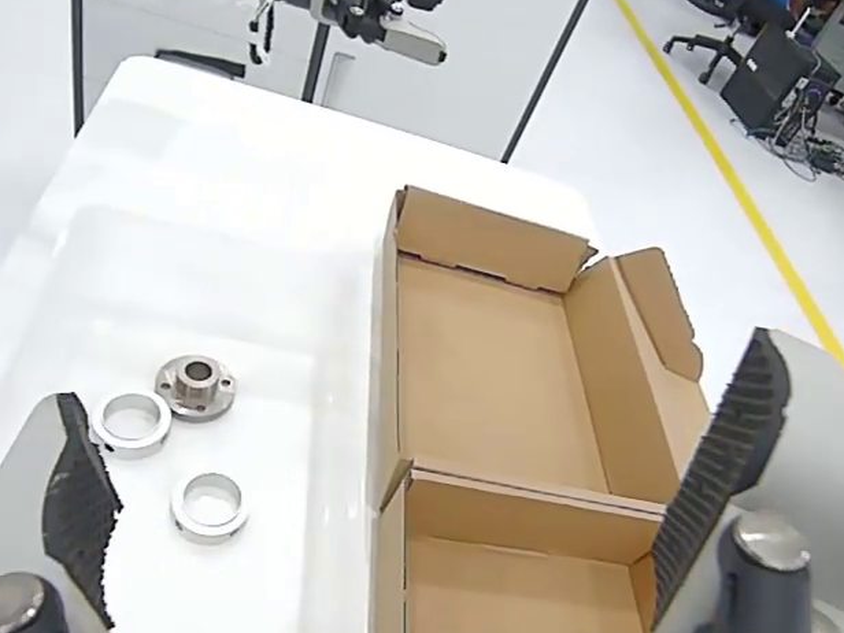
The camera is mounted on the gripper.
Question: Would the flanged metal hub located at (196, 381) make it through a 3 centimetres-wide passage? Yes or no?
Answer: no

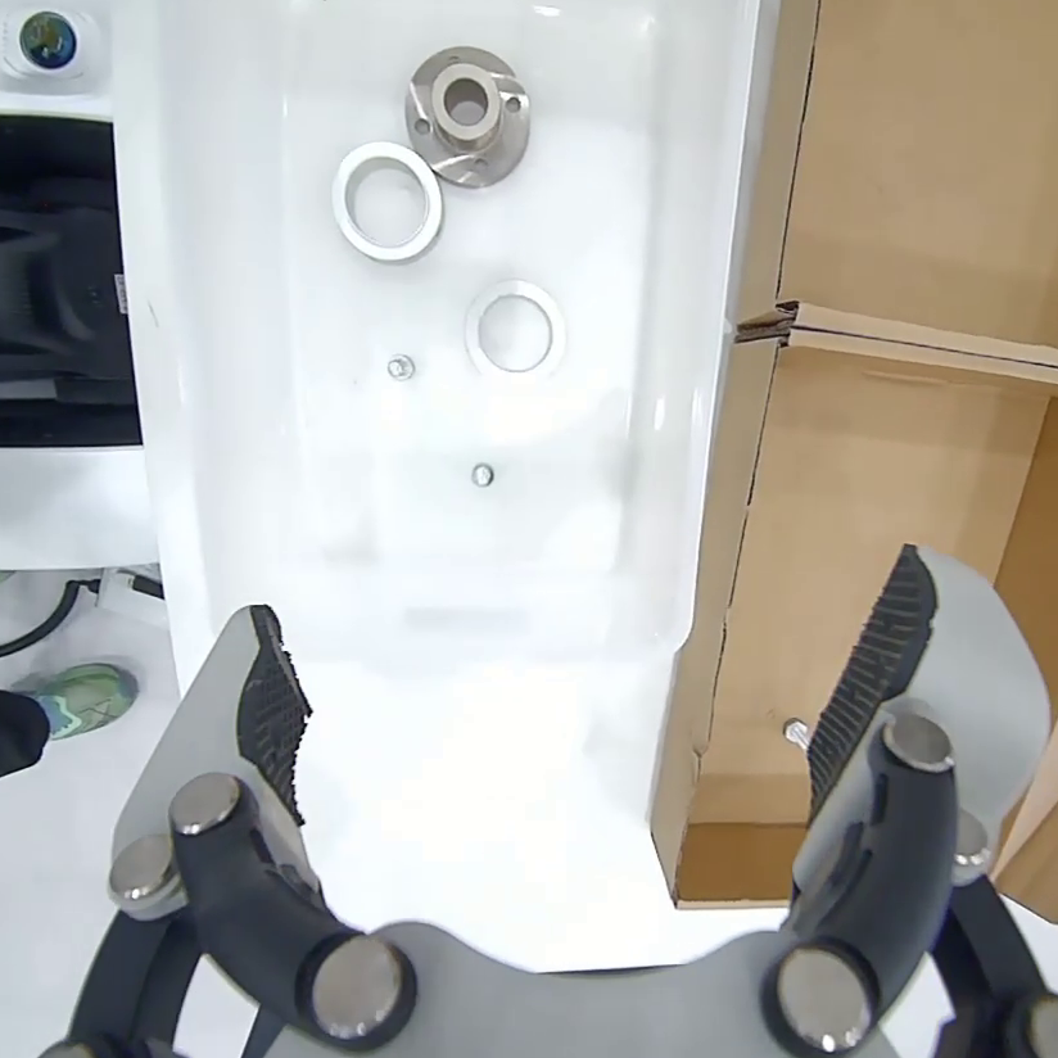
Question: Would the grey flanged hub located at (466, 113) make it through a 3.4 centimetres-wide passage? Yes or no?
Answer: no

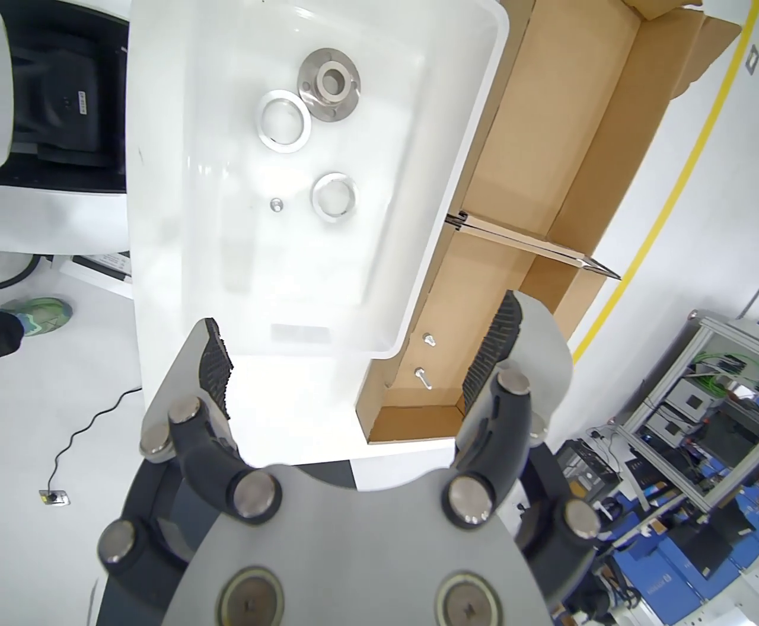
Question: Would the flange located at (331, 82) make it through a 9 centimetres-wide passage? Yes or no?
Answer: yes

